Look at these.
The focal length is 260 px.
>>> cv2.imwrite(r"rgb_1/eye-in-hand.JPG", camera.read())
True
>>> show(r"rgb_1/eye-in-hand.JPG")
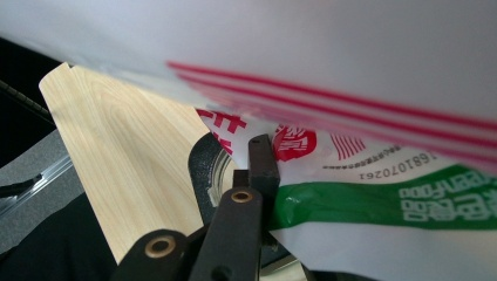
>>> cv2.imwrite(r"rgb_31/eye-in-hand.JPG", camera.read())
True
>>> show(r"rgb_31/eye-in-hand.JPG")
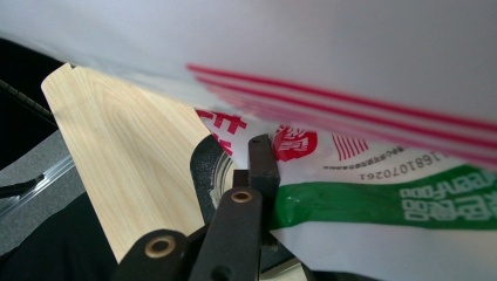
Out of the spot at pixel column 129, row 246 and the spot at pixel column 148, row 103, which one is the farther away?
The spot at pixel column 148, row 103
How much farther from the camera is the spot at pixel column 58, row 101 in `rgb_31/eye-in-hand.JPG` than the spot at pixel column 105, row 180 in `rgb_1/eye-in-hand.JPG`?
11.0 cm
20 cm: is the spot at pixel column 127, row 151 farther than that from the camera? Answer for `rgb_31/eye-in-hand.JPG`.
Yes
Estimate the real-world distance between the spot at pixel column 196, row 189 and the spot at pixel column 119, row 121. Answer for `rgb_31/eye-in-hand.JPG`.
24.1 cm
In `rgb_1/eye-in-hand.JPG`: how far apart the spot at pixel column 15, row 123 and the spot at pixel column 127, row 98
124.9 cm
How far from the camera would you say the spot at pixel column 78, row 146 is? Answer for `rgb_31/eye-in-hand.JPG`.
29.3 cm
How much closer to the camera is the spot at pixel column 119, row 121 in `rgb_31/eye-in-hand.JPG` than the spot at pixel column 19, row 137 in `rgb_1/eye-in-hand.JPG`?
90.1 cm
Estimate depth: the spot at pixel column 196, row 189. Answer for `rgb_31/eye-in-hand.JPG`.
10.1 cm
